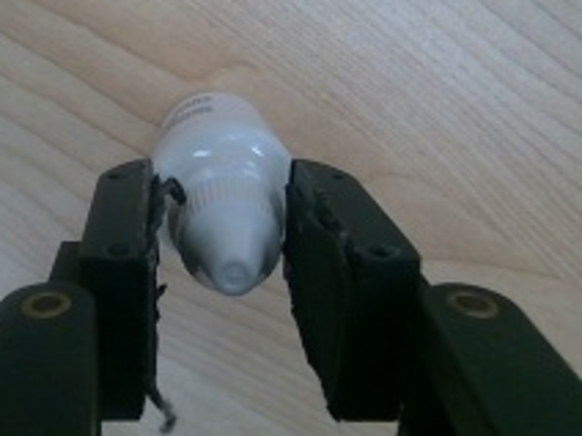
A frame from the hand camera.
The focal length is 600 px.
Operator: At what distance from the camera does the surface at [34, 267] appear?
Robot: 164 millimetres
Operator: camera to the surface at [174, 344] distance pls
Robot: 179 millimetres
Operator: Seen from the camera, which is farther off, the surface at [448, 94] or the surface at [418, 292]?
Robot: The surface at [448, 94]
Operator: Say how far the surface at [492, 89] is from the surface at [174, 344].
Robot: 114 millimetres
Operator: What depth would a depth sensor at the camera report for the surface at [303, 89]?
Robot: 159 millimetres
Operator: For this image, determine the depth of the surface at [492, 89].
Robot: 168 millimetres
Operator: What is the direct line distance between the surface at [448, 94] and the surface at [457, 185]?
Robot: 25 millimetres
